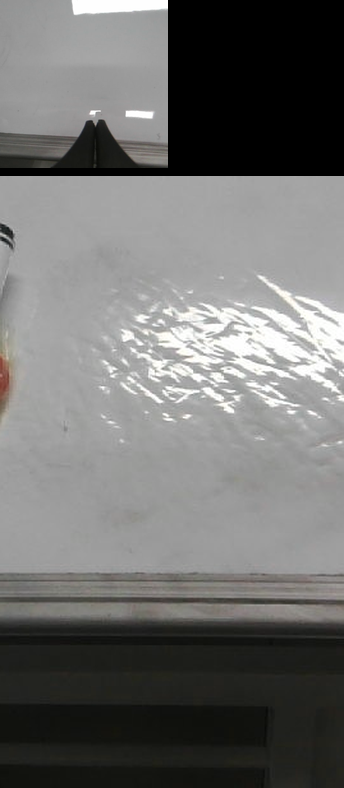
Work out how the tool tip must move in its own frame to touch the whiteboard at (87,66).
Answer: left: 0.008 metres, up: 0.028 metres and forward: 0.065 metres
